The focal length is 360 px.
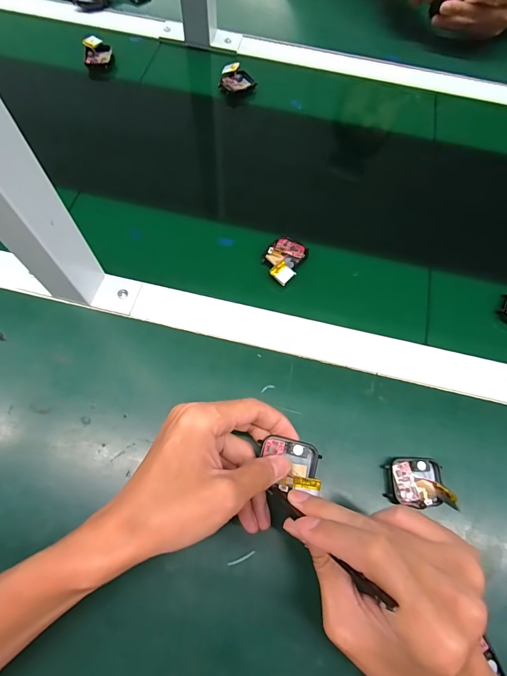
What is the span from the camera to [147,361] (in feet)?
1.114

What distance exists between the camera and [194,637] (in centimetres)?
26.3

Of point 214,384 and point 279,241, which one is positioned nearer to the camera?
point 214,384

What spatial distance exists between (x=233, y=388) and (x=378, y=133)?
3.147ft

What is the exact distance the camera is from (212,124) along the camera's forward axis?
0.656m

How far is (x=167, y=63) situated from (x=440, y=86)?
1.347ft

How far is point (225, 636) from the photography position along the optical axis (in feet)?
0.867

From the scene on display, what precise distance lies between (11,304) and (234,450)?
0.259 m

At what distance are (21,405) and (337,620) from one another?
0.970 feet

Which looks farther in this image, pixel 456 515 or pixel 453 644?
pixel 456 515

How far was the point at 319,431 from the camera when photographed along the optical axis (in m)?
0.323

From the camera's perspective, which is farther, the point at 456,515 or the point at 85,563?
the point at 456,515

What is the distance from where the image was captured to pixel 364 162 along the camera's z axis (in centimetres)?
104.9

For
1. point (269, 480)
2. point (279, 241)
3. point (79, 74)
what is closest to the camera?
point (269, 480)

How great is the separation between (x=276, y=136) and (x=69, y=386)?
775mm

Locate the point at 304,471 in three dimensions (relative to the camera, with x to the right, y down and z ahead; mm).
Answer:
(39, 101, 276)

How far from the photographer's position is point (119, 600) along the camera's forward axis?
0.882 ft

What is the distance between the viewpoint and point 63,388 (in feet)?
1.072

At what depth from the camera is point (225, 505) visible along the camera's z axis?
0.216 m

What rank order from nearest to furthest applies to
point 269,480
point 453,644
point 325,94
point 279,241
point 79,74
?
point 453,644, point 269,480, point 279,241, point 79,74, point 325,94

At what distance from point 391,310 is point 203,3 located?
47.9cm

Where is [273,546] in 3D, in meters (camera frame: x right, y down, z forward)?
(0.016, 0.166, 0.290)

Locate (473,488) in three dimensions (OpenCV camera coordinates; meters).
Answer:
(0.188, 0.129, 0.312)
